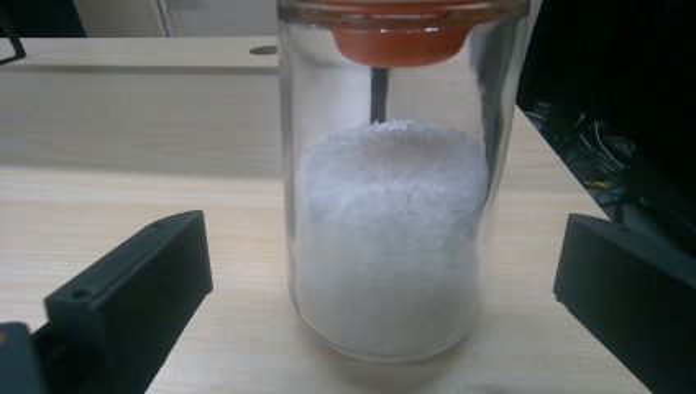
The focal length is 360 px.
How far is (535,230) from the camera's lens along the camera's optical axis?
0.476ft

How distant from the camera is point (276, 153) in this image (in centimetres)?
20.4

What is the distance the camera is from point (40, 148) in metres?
0.217

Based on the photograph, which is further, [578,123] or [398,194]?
[578,123]

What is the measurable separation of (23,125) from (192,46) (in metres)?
0.231

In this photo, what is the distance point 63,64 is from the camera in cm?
37.8

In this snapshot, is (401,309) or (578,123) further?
(578,123)

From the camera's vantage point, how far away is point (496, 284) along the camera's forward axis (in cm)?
12.2

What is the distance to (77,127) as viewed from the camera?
0.242 metres

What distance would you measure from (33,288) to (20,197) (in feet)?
0.246

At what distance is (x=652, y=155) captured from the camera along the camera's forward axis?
95.7 cm

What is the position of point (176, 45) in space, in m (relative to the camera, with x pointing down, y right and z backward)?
(-0.189, -0.213, -0.440)

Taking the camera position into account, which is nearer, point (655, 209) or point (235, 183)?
point (235, 183)

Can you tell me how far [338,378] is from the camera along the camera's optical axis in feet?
0.319

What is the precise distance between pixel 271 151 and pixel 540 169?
0.477ft

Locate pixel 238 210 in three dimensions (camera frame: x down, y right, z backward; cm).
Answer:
(0.6, -4.9, -16.0)

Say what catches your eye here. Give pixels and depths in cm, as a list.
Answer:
- capped jar (386, 238): 7.6 cm

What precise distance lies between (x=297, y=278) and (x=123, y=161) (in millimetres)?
159
